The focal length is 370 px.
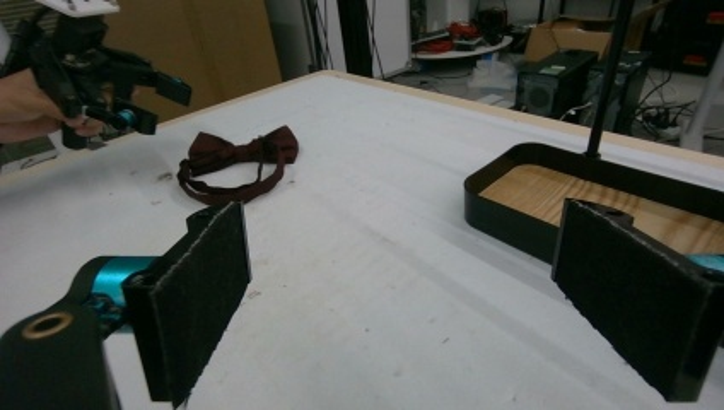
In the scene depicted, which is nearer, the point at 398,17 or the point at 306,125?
the point at 306,125

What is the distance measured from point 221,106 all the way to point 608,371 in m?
0.609

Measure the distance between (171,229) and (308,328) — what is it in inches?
7.06

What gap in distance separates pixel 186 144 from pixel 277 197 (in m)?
0.217

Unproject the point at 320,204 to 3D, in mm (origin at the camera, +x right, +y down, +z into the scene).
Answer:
(-37, 0, 329)

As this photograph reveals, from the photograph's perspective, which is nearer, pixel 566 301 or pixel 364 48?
pixel 566 301

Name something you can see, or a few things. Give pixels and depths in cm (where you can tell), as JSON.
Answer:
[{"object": "black tray", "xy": [514, 181], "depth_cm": 30.5}, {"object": "bow tie", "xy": [233, 158]}]

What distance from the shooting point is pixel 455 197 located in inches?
12.35

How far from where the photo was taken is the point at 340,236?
0.289 m

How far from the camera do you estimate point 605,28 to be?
2.168 m

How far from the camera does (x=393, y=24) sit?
2.318 meters

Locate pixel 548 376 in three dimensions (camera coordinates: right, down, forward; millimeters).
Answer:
(91, 84, 180)

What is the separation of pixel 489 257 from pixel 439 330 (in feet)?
0.229

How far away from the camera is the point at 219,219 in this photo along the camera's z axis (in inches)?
3.34

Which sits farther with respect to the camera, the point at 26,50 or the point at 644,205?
the point at 26,50

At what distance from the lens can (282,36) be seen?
2.278 metres

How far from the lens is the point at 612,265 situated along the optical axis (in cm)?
7.9

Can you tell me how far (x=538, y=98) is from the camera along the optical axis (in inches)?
57.19
